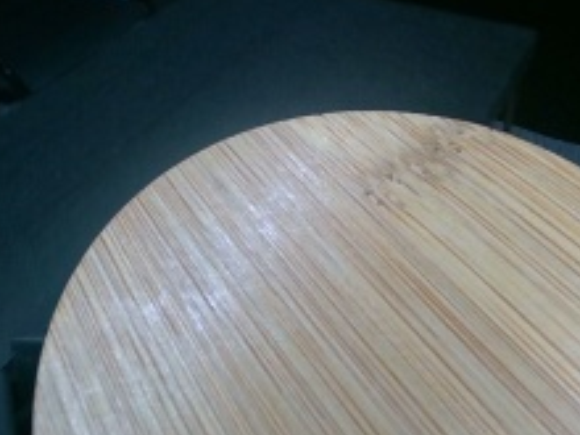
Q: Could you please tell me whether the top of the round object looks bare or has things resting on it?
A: Bare, with nothing on it
Q: From where this photo was taken, how far away is the point at (30, 48) (inches)? Format: JSON
A: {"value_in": 48.1}
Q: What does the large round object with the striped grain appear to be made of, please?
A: Bamboo
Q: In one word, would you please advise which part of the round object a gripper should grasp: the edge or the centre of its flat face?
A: Edge
Q: the point at (565, 365) or the point at (135, 3) nearer to camera
Format: JSON
A: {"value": "point at (565, 365)"}
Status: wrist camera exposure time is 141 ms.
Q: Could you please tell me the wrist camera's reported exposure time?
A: 141 ms
